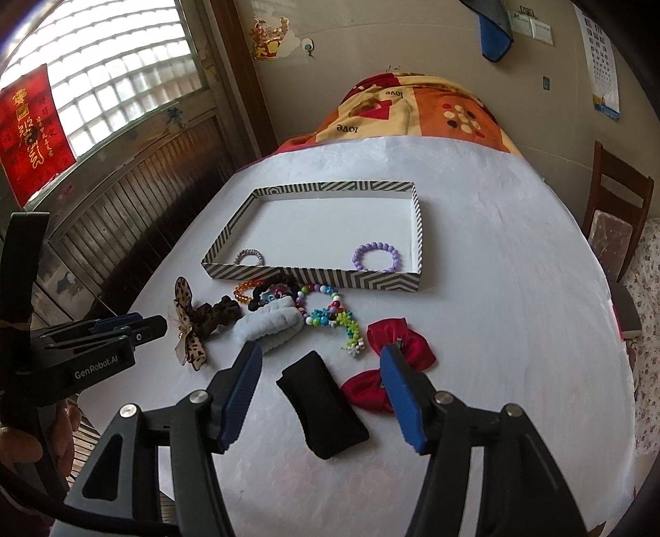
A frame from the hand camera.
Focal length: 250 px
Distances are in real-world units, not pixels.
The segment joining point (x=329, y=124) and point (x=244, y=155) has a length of 0.350m.
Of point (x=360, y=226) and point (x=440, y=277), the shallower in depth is point (x=440, y=277).
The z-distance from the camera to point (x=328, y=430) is 0.195m.
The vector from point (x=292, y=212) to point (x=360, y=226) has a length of 0.141m.
